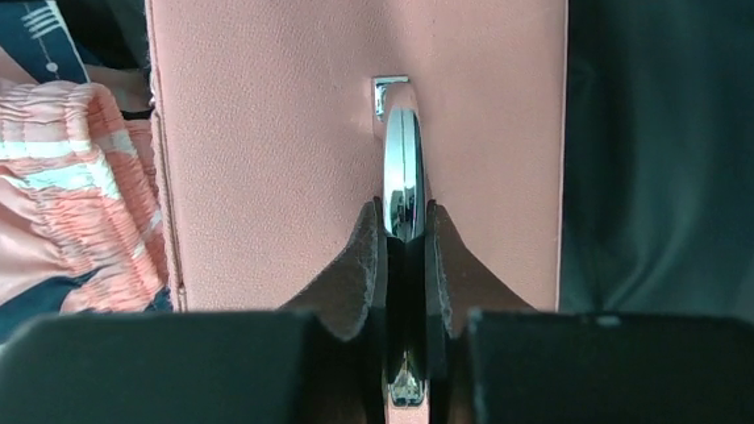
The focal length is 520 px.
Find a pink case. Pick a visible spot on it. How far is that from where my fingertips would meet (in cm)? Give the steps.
Where the fingertips would meet: pixel (409, 215), depth ~ 14.9 cm
Pink case: pixel (353, 24), depth ~ 15.3 cm
Forward = object depth - fingertip depth = 15.3 - 14.9 = 0.4 cm
Right of the fingertips ~ -1.7 cm
Down from the fingertips ~ -5.6 cm
Distance = sqrt(forward**2 + right**2 + down**2) = sqrt(0.4**2 + (-1.7)**2 + (-5.6)**2) = 5.9 cm
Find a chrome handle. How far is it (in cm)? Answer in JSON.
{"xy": [403, 169], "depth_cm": 12.4}
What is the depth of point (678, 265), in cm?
24.7
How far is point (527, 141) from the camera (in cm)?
17.3
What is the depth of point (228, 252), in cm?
14.8
